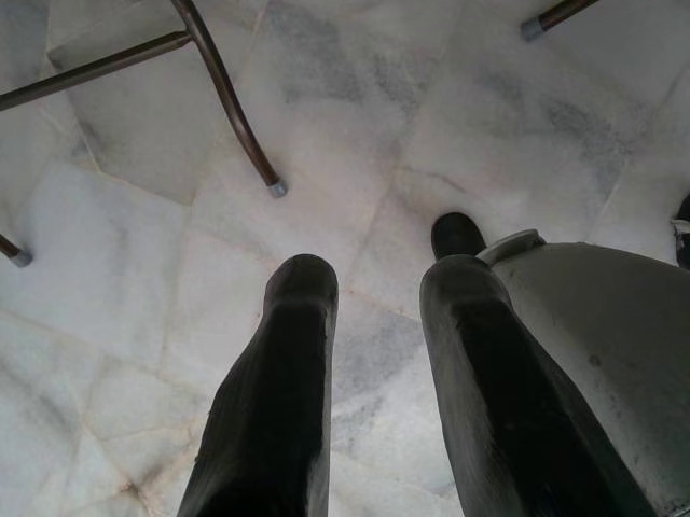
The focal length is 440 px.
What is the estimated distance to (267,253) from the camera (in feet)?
2.08

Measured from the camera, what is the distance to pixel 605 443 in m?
0.06

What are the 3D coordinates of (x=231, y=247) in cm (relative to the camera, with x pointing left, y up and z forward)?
(16.6, 1.2, 64.3)

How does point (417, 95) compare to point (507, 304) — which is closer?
point (507, 304)

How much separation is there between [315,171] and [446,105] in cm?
19.9

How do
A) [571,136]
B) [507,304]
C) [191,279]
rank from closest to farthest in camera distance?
[507,304]
[571,136]
[191,279]

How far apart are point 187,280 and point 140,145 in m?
0.21

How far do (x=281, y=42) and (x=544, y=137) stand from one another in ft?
1.23

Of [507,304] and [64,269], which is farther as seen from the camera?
[64,269]

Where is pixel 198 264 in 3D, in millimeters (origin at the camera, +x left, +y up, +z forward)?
(216, -13, 654)

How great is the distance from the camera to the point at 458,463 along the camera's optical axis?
0.242 ft

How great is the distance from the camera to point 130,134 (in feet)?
2.12

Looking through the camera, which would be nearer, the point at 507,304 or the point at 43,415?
the point at 507,304

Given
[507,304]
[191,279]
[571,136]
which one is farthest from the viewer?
[191,279]

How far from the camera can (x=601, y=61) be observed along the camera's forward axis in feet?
1.85

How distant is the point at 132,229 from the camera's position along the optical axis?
665mm

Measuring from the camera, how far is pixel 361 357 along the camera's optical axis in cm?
63.2

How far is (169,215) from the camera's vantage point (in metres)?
0.65

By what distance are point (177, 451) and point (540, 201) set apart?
65.4 centimetres

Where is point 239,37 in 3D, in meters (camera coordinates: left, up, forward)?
(0.146, 0.302, 0.611)

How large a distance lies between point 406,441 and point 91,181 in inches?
23.84

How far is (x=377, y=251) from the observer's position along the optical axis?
613 millimetres

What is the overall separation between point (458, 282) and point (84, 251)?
0.73 m
